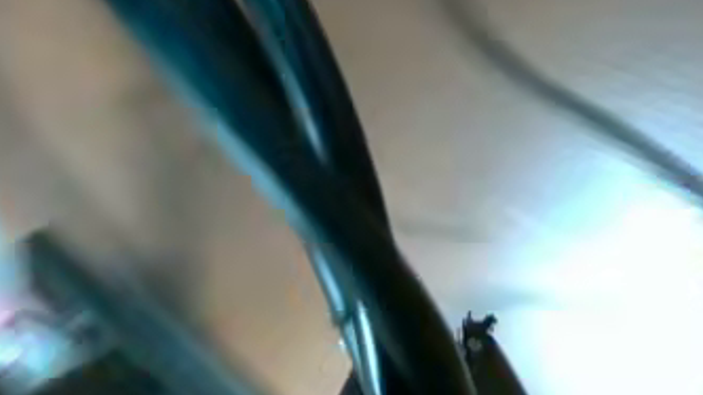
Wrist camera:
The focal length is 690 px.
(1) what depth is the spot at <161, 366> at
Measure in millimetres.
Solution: I'd estimate 528 millimetres.
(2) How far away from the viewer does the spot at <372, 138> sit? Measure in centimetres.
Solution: The camera is 35 centimetres from the spot at <372, 138>.
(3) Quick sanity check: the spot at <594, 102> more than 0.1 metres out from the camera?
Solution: yes
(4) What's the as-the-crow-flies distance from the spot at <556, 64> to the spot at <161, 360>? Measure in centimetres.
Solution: About 38 centimetres.
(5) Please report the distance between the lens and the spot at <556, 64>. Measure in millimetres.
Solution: The spot at <556, 64> sits about 269 millimetres away.
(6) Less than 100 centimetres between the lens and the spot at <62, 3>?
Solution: yes
